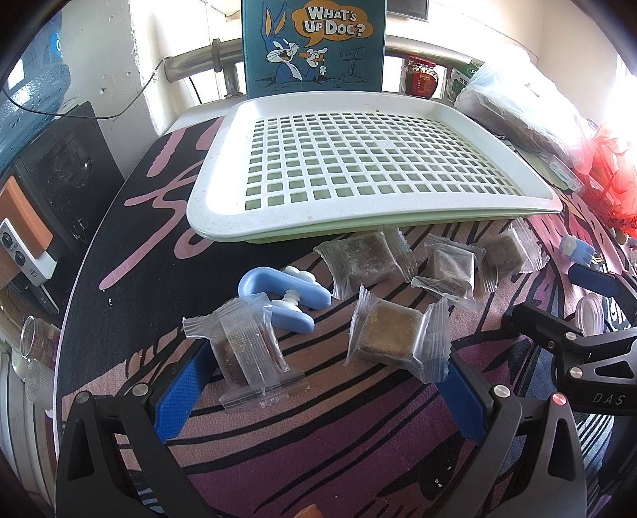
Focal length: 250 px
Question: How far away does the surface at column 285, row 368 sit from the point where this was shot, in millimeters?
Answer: It's roughly 91 millimeters from the lens.

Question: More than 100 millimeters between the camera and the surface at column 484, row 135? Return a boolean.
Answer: True

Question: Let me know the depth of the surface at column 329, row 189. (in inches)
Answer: Somewhere near 6.4 inches.

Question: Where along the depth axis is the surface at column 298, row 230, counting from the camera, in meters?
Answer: It's about 0.113 meters away.

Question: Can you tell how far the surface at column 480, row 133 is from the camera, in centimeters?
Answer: Estimated at 22.6 centimeters.

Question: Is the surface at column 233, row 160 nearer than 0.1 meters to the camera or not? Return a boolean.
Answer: False

